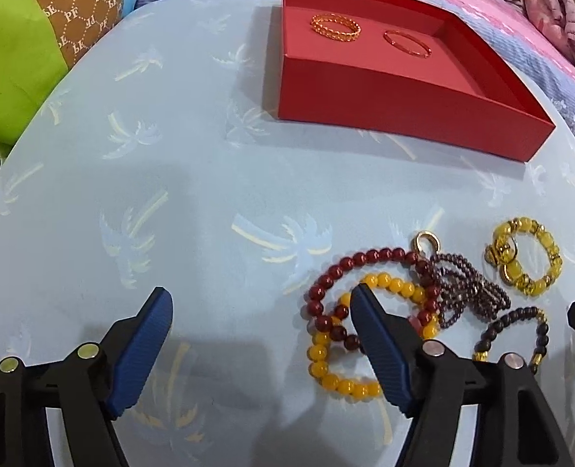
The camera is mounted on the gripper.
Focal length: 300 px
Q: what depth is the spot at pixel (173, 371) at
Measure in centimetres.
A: 11.5
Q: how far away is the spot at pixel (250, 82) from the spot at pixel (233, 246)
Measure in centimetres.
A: 13.9
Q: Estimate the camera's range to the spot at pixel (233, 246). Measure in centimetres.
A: 14.7
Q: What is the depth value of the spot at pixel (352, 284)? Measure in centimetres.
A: 14.6
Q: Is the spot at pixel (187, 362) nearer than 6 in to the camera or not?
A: yes
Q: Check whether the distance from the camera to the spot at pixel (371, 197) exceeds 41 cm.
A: no
